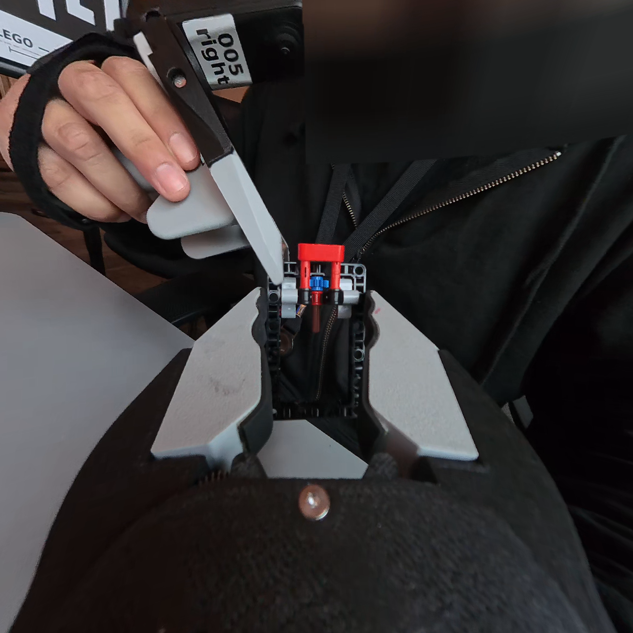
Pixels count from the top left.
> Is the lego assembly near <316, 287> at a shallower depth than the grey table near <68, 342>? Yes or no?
yes
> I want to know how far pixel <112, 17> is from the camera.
~52.0 cm
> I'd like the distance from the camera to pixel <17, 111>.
~12.5 cm
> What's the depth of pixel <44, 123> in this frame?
~13.0 cm
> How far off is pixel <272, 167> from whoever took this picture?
~30.3 cm
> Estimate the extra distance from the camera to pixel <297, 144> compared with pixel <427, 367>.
~20.4 cm
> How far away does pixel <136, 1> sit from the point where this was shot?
~15.5 cm
